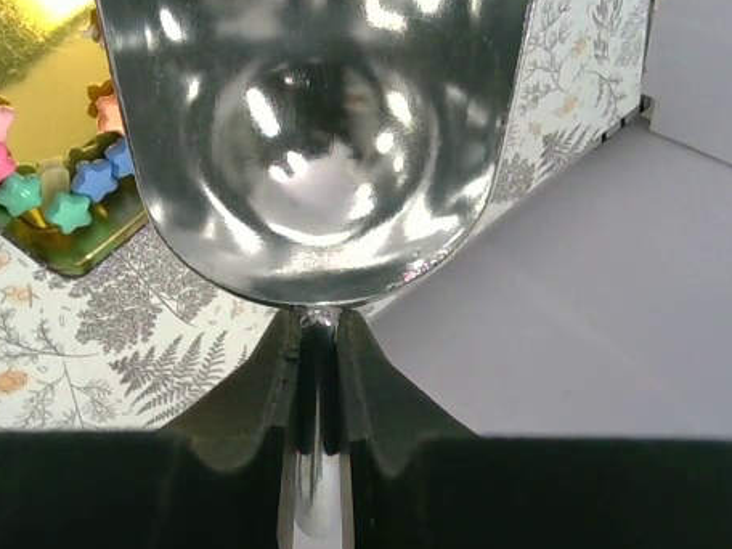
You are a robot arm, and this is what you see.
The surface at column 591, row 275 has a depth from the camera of 61.9cm.
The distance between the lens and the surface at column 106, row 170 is 32.2cm.
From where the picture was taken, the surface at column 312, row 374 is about 10.9cm away.
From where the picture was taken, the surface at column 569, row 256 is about 63.7cm away.
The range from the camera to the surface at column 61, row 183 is 31.7cm.
